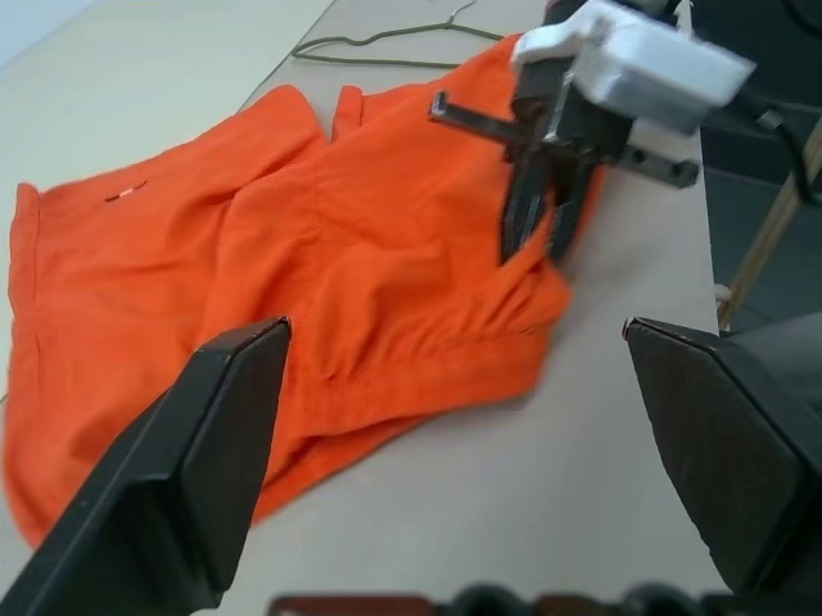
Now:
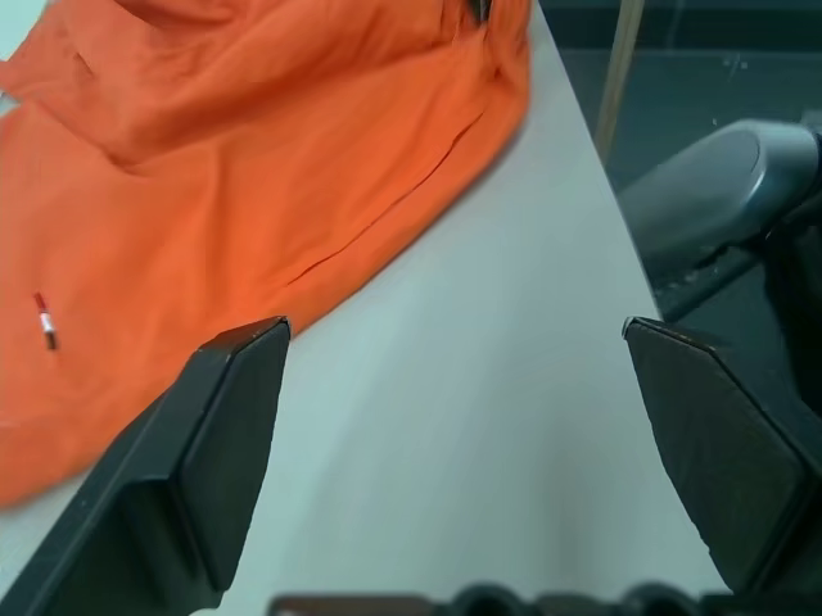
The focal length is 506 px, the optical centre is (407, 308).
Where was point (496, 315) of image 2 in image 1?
[568, 415]
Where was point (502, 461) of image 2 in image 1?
[533, 542]
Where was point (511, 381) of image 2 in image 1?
[563, 477]
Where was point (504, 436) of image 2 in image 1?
[541, 522]
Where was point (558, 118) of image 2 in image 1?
[679, 260]
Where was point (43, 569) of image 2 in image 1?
on the gripper
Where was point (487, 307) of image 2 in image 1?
[562, 406]
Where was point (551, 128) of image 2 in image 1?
[670, 267]
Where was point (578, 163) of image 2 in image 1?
[686, 305]
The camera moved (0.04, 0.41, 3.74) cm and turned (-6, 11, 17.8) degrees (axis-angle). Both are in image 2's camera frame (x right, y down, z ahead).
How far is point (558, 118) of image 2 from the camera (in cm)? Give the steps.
Same point in image 1: (679, 260)
Lens distortion: small
Corrected for the turn = (679, 260) rotated by (6, -11, -17.8) degrees = (537, 149)
Parallax in y = 149 - 118 = 31 px
Pixels from centre = 149 - 308 = -159 px
Depth = (focal length * move down - pixels from centre * move ahead) / parallax = (506 * 0.41 - (-159) * 3.74) / 31 = (207.46 - (-594.66)) / 31 = 802.12 / 31 = 25.9 cm
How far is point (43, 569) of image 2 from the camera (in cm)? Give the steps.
Same point in image 1: it moves with the camera, so can't triangulate
Estimated depth ≈ 5.1 cm
